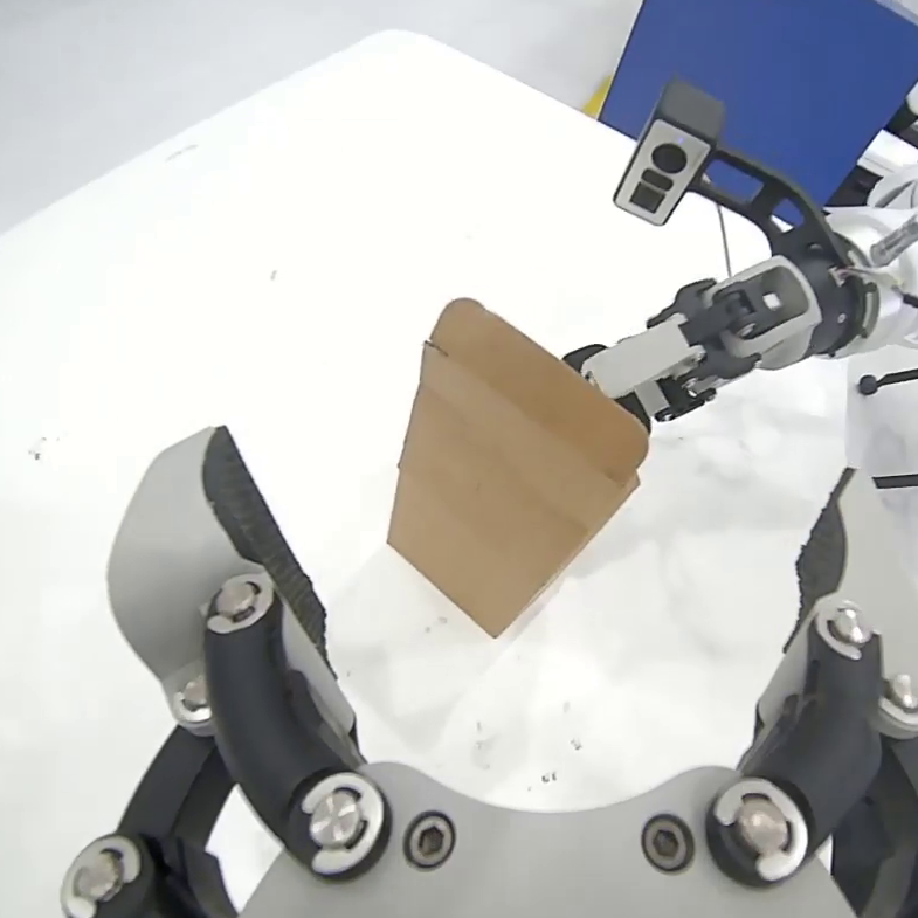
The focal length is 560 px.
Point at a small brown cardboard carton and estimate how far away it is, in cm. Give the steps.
Position in the image: (516, 461)
Opposite edges: (415, 400), (583, 545)
Apparent size = sqrt((583 - 415)^2 + (545 - 400)^2) = 222 px
Physical size: about 7.9 cm
Distance = focal length * physical size / apparent size = 560 * 7.9 / 222 = 19.9 cm
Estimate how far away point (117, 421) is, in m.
0.29
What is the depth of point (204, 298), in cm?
35.0
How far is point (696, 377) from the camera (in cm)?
27.3
